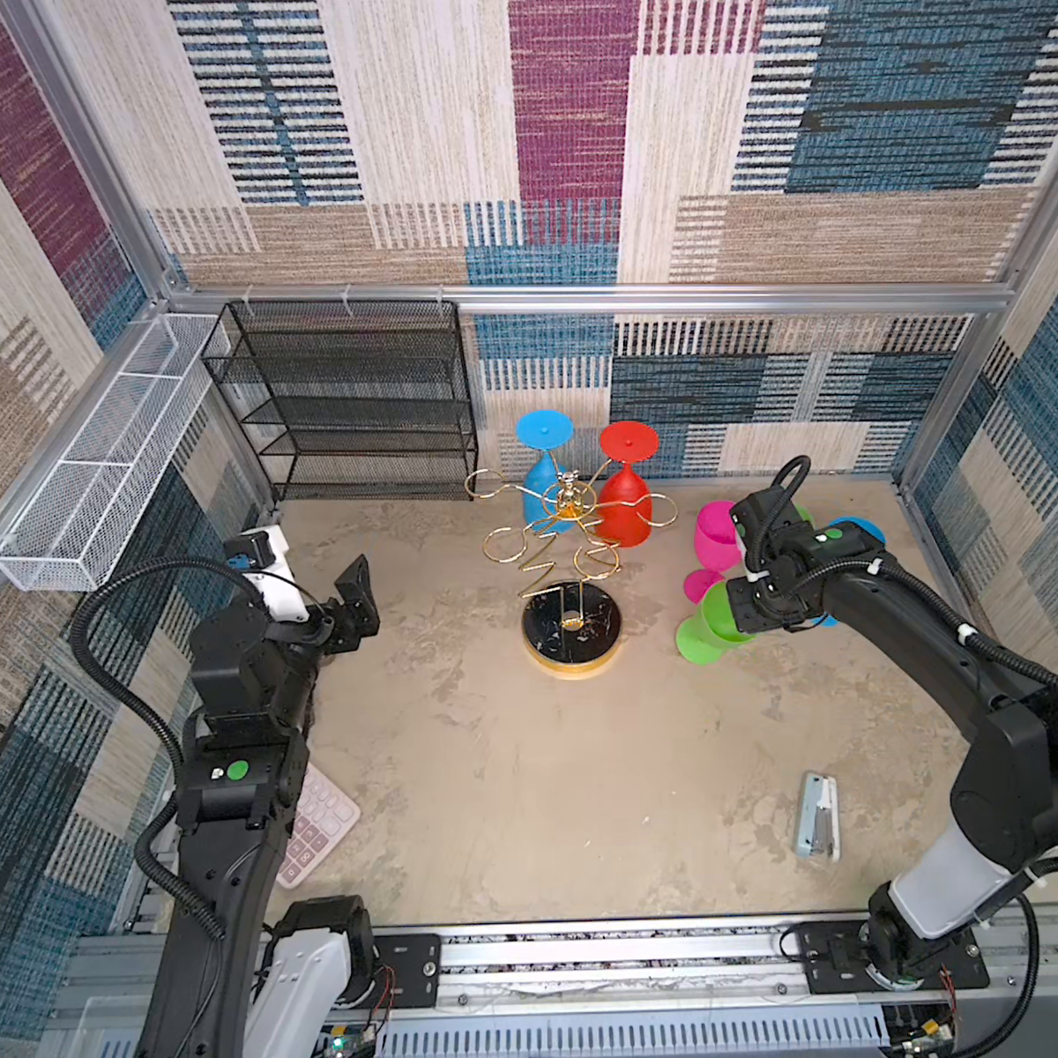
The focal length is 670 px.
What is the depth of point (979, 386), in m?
1.059
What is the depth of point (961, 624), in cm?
52.5
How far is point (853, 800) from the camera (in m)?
0.866
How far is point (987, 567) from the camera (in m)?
1.053
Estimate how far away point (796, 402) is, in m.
1.152
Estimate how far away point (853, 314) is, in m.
1.020
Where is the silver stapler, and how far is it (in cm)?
(820, 798), 84.6 cm
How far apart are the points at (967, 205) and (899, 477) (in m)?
0.496
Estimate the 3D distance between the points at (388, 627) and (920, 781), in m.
0.783
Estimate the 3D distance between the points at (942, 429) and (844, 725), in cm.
56.7
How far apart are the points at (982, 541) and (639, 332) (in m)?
0.636
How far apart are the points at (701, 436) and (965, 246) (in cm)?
46.7
